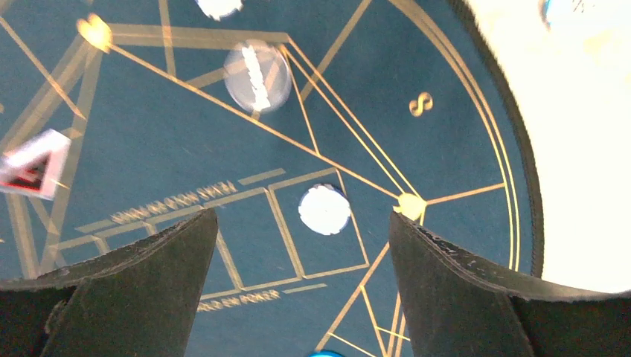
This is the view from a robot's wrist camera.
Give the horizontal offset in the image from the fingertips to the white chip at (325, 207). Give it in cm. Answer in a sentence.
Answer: Measured sideways from the fingers, the position of the white chip at (325, 207) is 1.4 centimeters to the right.
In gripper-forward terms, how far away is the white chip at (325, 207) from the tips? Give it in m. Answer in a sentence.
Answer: Ignoring sideways offset, the white chip at (325, 207) is ahead of the fingertips along the gripper's axis by 0.069 meters.
